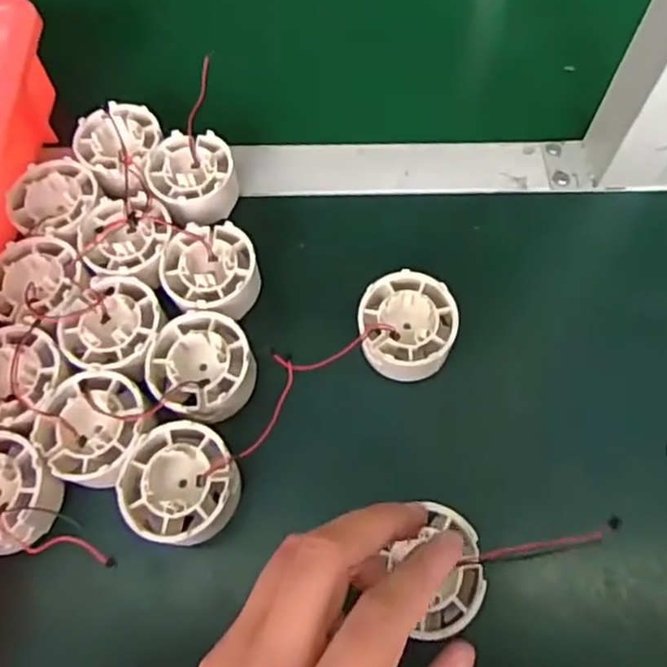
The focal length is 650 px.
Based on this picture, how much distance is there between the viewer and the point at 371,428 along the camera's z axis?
0.376 m

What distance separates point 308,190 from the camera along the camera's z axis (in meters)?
0.426

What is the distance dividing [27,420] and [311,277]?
0.547ft

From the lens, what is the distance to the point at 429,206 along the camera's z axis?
0.402 metres

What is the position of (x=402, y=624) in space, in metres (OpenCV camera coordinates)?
(0.021, 0.083, 0.212)

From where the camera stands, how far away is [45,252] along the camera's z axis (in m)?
0.377

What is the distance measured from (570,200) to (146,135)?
0.277 m

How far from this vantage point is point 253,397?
1.208ft

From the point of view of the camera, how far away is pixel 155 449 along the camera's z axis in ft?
1.099

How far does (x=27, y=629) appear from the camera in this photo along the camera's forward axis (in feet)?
1.155

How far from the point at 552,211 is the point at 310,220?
0.517 ft

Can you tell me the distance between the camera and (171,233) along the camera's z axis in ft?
1.221

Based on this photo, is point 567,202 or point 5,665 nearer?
point 5,665

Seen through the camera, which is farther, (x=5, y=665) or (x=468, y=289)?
(x=468, y=289)

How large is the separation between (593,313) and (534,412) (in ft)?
0.236

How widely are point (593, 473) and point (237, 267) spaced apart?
237mm

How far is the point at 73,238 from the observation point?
0.375m

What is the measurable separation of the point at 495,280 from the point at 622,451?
122 mm

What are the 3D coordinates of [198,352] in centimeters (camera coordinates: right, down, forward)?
(-7.1, 0.6, 35.8)

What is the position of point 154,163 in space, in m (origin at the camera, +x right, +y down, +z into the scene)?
(-0.109, -0.107, 0.391)
